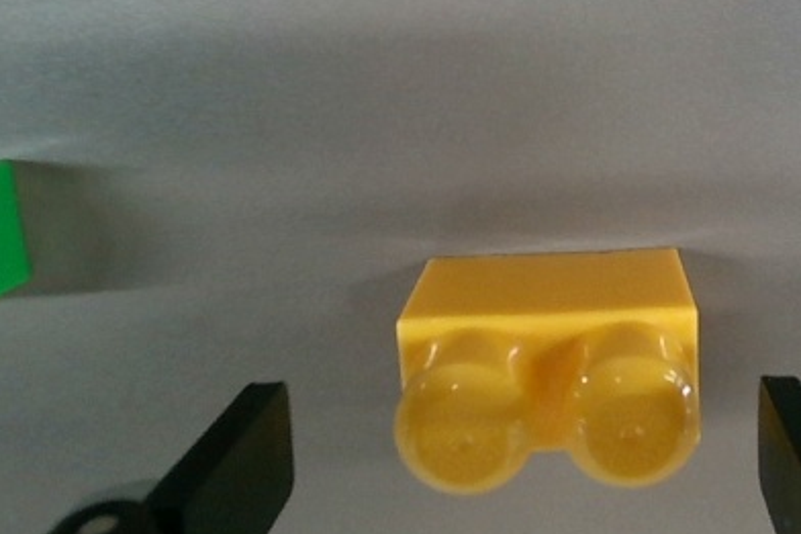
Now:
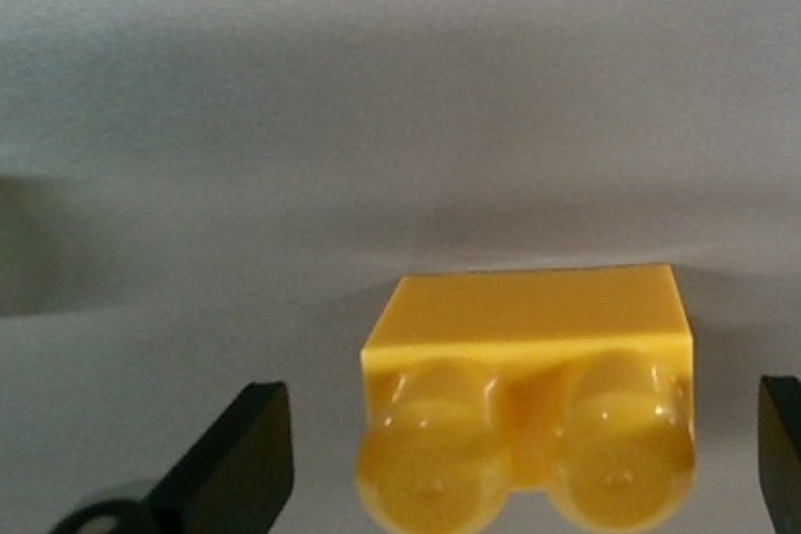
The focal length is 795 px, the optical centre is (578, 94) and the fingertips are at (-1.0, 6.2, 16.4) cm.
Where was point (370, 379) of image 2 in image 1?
[405, 347]
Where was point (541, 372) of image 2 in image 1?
[559, 342]
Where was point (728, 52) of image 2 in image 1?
[730, 52]
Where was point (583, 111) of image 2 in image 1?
[597, 106]
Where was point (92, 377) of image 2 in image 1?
[143, 350]
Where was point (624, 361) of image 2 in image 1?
[634, 331]
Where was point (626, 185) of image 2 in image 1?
[636, 174]
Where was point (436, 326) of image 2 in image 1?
[463, 301]
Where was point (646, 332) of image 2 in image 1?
[655, 307]
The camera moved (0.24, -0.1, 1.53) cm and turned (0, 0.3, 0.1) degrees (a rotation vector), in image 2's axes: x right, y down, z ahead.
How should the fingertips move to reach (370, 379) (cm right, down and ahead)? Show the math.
Match in image 1: (405, 347)
Lens distortion: small
Without the rotation = (405, 347) rotated by (0, -0.3, -0.1) degrees = (401, 348)
Disparity in x = 401 - 370 = 31 px
Pixels from centre = 401 - 578 = -177 px
Depth = (focal length * move right - pixels from centre * move ahead) / disparity = (795 * 0.24 - (-177) * 1.53) / 31 = (190.8 - (-270.81)) / 31 = 461.61 / 31 = 14.9 cm
Right of the camera = (x - centre x) * depth / focal length = (370 - 578) * 14.9 / 795 = -3.9 cm
Down from the camera = (y - centre y) * depth / focal length = (379 - 94) * 14.9 / 795 = 5.3 cm
Offset = (right, down, depth) - fingertips = (-3.9, 5.3, 14.9) - (-1.0, 6.2, 16.4) = (-2.9, -0.9, -1.5) cm
Would closing now pinch that exact spot? maybe
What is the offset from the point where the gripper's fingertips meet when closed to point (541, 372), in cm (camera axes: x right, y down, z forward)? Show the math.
Match in image 1: (559, 342)
Lens distortion: small
Without the rotation = (559, 342) rotated by (0, -0.3, -0.1) degrees = (555, 342)
Disparity in y = 342 - 372 = -30 px
Pixels from centre = 342 - 94 = 248 px
Depth = (focal length * move down - pixels from centre * move ahead) / disparity = (795 * (-0.1) - 248 * 1.53) / (-30) = (-79.5 - 379.44) / (-30) = -458.94 / (-30) = 15.3 cm
Right of the camera = (x - centre x) * depth / focal length = (541 - 578) * 15.3 / 795 = -0.7 cm
Down from the camera = (y - centre y) * depth / focal length = (372 - 94) * 15.3 / 795 = 5.4 cm
Offset = (right, down, depth) - fingertips = (-0.7, 5.4, 15.3) - (-1.0, 6.2, 16.4) = (0.3, -0.8, -1.1) cm
Would closing now pinch that exact spot? yes
